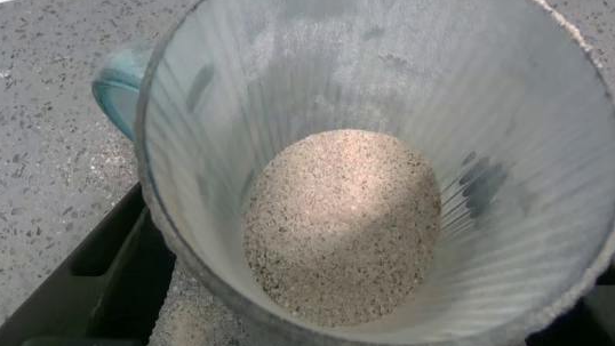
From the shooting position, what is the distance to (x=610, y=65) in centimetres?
21.0

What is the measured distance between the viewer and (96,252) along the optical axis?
78 mm

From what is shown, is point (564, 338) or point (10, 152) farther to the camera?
point (10, 152)

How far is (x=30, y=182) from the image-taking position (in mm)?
171

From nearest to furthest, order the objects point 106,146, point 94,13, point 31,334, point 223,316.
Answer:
point 31,334, point 223,316, point 106,146, point 94,13

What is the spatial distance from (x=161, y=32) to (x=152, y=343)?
167 mm

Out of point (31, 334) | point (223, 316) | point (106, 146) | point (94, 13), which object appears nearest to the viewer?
point (31, 334)

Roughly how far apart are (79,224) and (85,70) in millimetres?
91

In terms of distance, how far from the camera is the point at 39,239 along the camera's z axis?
159mm

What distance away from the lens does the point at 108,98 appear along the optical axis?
0.093 meters

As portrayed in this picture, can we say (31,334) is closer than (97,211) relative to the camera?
Yes

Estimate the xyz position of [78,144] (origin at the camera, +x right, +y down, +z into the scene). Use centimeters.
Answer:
(-11.4, -1.4, 18.0)

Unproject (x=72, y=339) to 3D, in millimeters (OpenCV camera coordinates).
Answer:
(-39, 28, 60)

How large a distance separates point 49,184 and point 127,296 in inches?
5.03

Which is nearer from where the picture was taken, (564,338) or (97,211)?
(564,338)

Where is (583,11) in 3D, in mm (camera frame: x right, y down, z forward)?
(167, -97, 227)

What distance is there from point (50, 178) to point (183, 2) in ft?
0.419

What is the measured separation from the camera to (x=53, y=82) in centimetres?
19.6

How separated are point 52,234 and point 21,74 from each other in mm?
100

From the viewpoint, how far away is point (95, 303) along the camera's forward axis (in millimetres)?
67

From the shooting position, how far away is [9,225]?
0.529 ft

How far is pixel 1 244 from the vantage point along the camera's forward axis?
157 millimetres

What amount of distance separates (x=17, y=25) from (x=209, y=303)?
0.202 metres
